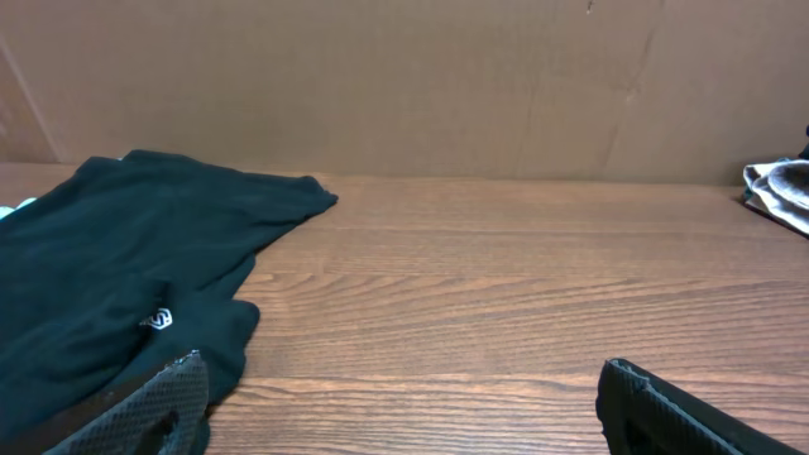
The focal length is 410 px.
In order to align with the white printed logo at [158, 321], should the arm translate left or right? left
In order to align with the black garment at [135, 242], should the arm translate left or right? left
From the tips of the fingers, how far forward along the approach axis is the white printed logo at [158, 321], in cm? 17.2 centimetres
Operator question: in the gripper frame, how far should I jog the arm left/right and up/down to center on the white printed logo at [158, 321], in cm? 18.5 centimetres left, 12.5 centimetres down
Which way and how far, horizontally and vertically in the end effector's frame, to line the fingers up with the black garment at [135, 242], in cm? 25.9 centimetres left, 11.2 centimetres down
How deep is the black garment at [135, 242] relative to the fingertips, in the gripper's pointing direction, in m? 0.274 metres
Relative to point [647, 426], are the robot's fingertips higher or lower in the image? higher
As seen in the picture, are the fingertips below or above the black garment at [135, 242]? below
